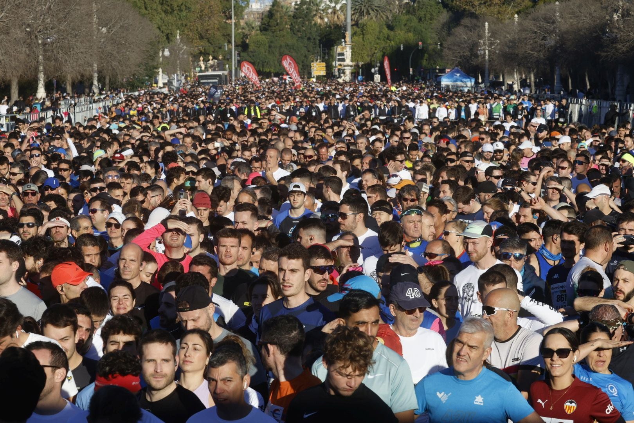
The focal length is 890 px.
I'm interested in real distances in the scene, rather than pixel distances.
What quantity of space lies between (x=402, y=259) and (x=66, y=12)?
40.4 meters

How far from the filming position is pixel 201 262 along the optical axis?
23.1 feet

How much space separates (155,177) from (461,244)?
6.52 meters

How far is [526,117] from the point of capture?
31.5m

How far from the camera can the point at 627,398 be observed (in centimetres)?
510

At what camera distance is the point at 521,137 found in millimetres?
17516

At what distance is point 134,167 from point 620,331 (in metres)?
8.78

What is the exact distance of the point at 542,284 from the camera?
7.22m

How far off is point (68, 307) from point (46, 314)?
15cm

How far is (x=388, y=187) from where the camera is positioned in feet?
38.8

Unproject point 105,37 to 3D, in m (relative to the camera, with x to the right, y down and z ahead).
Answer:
(-13.10, -10.82, 55.53)

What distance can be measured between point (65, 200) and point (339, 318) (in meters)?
6.44

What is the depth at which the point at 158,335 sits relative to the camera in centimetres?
505

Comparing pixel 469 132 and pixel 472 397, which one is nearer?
pixel 472 397

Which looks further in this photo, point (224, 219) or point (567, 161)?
point (567, 161)

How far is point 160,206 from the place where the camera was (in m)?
9.76

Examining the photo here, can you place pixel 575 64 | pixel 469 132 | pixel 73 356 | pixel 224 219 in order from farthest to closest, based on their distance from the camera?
pixel 575 64, pixel 469 132, pixel 224 219, pixel 73 356

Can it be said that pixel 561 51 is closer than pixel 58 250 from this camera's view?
No

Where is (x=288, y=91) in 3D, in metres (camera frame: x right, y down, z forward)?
(-1.88, -7.92, 59.28)

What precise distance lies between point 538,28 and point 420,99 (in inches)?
1007

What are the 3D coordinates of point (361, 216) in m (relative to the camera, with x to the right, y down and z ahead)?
(0.43, 0.05, 8.58)

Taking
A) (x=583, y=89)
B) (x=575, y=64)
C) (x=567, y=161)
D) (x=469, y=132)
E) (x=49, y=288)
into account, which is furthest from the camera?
(x=583, y=89)

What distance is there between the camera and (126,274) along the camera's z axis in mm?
7219
